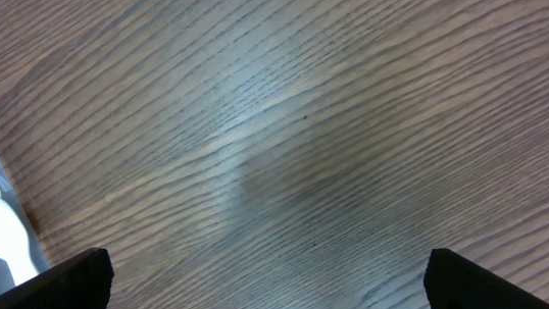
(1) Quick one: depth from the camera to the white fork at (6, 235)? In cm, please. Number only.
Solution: 25.0
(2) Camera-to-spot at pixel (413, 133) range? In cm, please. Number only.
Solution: 24.8
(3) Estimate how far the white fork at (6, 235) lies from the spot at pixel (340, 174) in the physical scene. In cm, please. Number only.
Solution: 26.3
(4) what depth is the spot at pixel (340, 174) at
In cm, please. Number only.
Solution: 25.3
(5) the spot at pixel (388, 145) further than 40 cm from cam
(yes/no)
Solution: No
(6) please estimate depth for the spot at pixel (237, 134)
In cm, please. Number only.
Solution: 25.3
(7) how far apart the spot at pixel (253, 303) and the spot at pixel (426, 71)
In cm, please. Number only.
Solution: 22.1
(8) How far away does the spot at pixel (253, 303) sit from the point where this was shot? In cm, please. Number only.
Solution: 26.5
